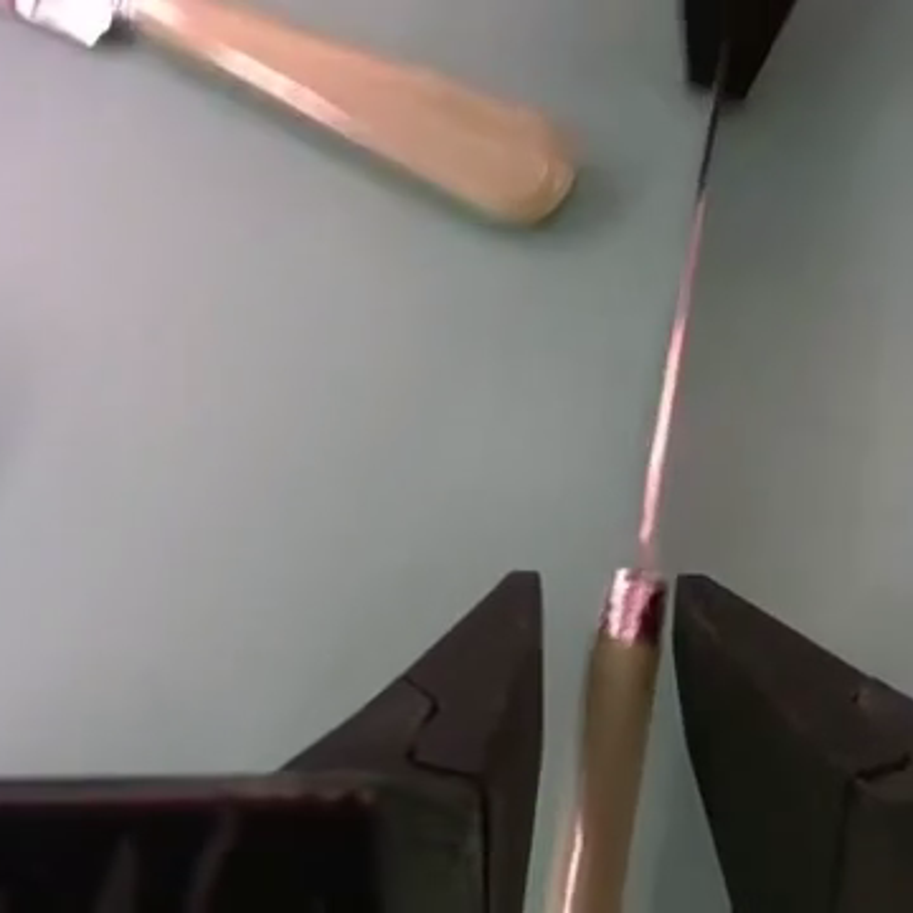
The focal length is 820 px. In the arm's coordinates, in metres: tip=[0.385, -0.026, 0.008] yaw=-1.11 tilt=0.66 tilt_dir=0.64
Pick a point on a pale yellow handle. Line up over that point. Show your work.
Pale yellow handle: at (609, 698)
Where the gripper would land: (612, 611)
Gap right in the picture ≈ -0.001 m
Gap up in the picture ≈ -0.012 m
Picture right, in the arm's axes = (cos(yaw), sin(yaw)) = (cos(-1.11), sin(-1.11)) = (0.445, -0.896)
Picture up, in the arm's axes = (-sin(yaw), cos(yaw)) = (0.896, 0.445)
Move = gap right × picture right + gap up × picture up = -0.001 × (0.445, -0.896) + (-0.012) × (0.896, 0.445) = (-0.011, -0.004) m
Goal = tip + move = (0.385, -0.026) + (-0.011, -0.004) = (0.374, -0.030) m
Length of the move = √((-0.011)² + (-0.004)²) = 0.012 m
Lined up already (within 0.02 m)? 0.012 < 0.02, so yes
